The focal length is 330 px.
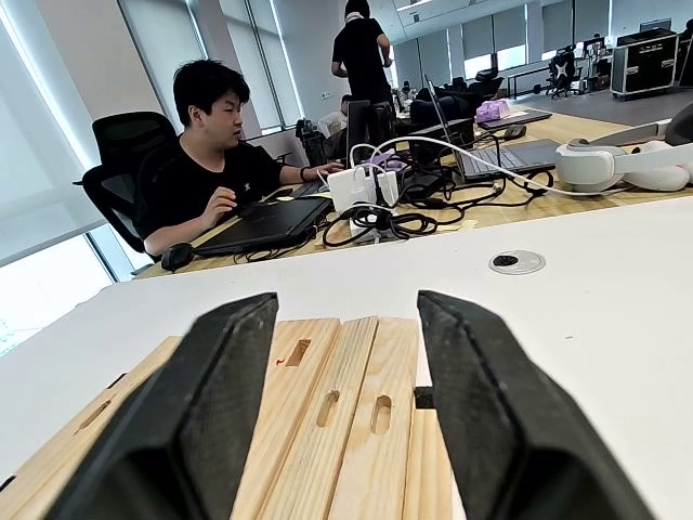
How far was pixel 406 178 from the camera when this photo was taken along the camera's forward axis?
836mm

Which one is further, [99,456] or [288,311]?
[288,311]

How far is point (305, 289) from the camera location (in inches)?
17.54

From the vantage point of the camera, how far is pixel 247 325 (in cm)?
7.8

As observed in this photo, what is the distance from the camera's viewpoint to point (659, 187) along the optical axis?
458 millimetres

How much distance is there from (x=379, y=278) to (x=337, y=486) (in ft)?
0.901

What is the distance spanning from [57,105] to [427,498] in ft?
6.402

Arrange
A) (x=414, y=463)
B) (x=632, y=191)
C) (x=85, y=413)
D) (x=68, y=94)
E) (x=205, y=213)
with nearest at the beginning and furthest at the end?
1. (x=414, y=463)
2. (x=85, y=413)
3. (x=632, y=191)
4. (x=205, y=213)
5. (x=68, y=94)

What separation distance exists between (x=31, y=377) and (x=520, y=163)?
37.07 inches

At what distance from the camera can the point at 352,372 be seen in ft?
0.826

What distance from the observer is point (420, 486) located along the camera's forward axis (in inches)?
6.78

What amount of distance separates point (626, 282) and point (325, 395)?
0.948 ft

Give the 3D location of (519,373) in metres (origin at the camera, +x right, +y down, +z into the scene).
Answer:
(0.031, 0.017, 0.059)

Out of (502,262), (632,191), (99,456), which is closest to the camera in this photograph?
(99,456)

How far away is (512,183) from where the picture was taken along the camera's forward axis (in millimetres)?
663

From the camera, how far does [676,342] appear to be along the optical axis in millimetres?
230

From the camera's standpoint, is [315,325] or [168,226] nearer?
[315,325]

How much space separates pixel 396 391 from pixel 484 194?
553 mm

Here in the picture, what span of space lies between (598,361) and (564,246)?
0.629ft

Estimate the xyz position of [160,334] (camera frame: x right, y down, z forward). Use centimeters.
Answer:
(-24.3, 7.2, 43.3)

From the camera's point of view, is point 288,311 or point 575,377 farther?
point 288,311

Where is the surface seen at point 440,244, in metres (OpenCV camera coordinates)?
(0.135, -0.050, 0.471)

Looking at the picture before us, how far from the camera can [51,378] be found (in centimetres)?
39.7
